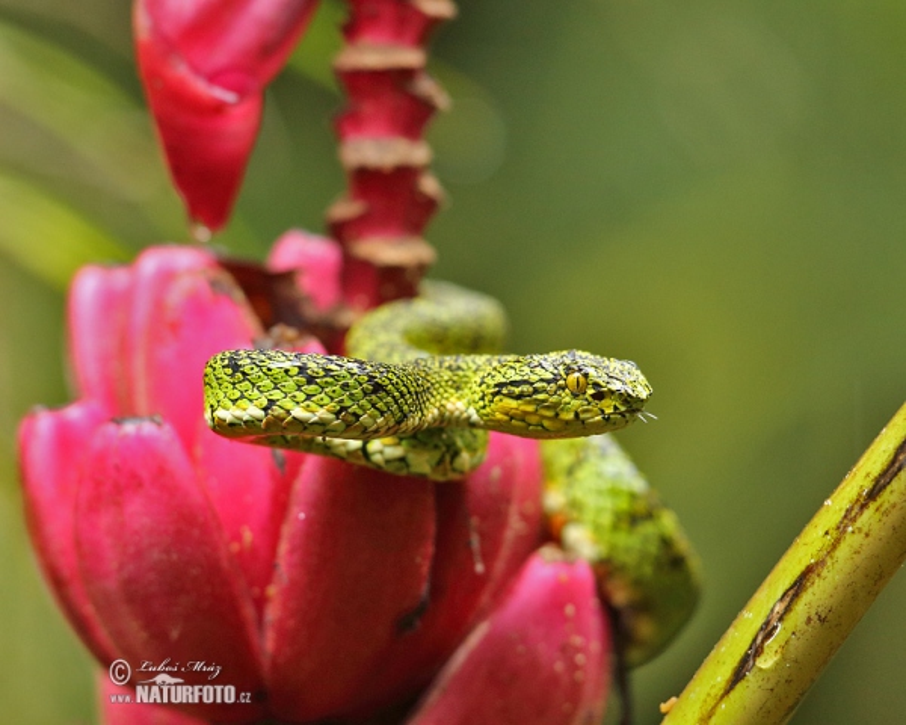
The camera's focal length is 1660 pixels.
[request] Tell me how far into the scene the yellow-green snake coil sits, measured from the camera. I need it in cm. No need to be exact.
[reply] 30 centimetres
